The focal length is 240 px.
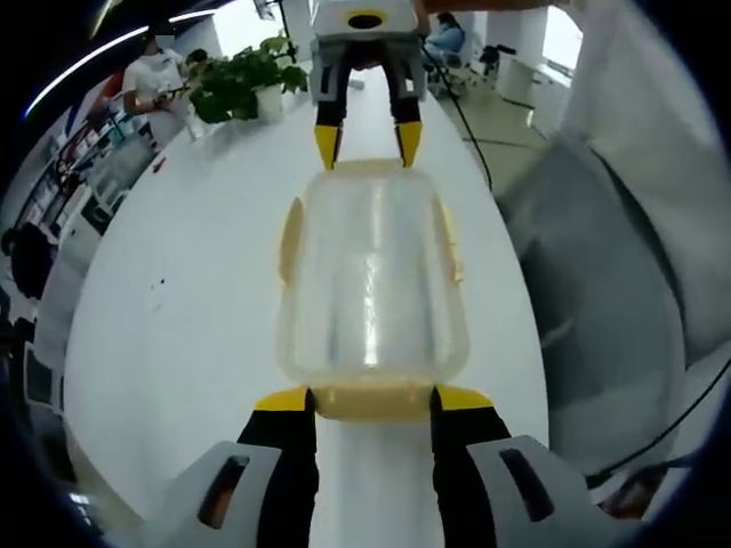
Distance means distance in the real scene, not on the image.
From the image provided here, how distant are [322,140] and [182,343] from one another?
0.329 metres

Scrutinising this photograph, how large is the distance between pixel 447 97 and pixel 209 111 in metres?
2.962

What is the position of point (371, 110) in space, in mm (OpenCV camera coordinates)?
(0, -453, 556)

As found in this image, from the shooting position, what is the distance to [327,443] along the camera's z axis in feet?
0.677

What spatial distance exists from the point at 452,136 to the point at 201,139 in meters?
0.845

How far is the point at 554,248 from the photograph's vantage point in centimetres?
27.9

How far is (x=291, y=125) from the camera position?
1.798 ft

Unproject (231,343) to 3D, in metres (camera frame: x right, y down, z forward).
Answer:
(-0.180, 0.087, 0.265)

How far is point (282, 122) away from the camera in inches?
22.31

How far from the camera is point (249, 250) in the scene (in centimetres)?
33.7

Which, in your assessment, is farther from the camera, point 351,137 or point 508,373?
point 351,137

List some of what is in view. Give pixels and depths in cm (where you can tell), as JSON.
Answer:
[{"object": "clear container", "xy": [371, 280]}, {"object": "potted green plant", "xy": [233, 86]}, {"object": "long white glossy counter", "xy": [193, 263], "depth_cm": 33.5}]

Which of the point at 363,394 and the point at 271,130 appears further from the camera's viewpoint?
the point at 271,130

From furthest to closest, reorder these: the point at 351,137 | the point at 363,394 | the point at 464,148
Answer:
the point at 351,137, the point at 464,148, the point at 363,394

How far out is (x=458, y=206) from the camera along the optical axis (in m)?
0.355

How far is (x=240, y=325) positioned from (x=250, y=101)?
24.47 inches

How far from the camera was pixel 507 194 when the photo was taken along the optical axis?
342 mm

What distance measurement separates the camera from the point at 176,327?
27.8cm
